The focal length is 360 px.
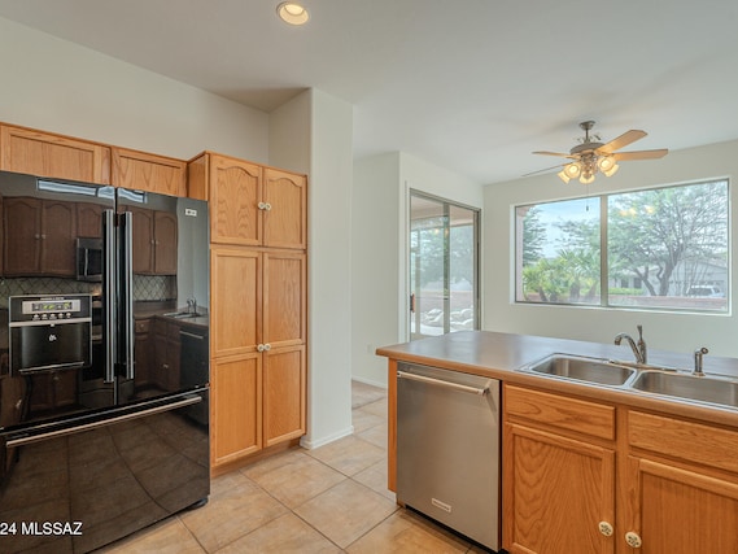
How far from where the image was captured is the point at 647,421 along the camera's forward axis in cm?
125

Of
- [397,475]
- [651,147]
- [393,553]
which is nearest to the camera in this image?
[393,553]

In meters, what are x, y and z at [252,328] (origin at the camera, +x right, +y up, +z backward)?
(-0.80, -0.36, -2.50)

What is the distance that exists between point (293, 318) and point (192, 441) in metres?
1.01

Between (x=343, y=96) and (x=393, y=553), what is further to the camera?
(x=343, y=96)

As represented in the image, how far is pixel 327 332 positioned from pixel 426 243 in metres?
2.17

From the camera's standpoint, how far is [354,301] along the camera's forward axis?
4.59m

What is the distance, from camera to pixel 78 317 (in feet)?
5.58

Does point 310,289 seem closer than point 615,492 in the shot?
No

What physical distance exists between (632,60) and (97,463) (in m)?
3.82

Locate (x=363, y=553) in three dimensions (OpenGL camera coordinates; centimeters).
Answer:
(-2, -132, -172)

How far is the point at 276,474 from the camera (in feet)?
7.99

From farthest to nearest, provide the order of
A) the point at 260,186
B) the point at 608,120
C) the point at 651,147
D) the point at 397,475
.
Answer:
the point at 651,147 → the point at 608,120 → the point at 260,186 → the point at 397,475

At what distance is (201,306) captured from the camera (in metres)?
2.13

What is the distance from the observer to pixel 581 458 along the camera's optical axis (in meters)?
1.41

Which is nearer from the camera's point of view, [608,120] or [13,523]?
[13,523]

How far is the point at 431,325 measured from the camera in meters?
4.65

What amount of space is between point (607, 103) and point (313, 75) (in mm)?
2383

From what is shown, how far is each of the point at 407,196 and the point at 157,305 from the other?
2.95m

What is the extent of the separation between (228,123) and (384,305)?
94.7 inches

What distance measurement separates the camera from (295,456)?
2.69m

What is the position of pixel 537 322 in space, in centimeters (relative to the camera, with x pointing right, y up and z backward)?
(238, -64, -496)

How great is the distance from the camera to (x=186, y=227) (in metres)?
2.07
